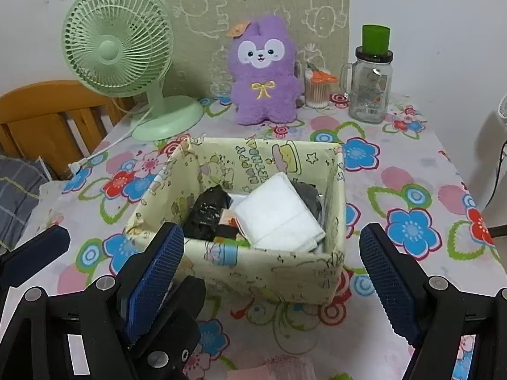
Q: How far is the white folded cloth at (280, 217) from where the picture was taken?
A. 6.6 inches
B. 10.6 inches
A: B
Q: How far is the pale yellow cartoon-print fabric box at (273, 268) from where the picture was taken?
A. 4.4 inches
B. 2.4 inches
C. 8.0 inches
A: C
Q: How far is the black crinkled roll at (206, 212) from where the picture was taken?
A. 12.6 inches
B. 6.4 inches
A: A
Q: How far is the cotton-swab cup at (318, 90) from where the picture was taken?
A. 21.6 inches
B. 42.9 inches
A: A
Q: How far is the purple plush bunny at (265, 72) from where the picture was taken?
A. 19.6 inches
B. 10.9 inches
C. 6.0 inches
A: A
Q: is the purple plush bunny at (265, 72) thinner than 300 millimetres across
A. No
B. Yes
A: B
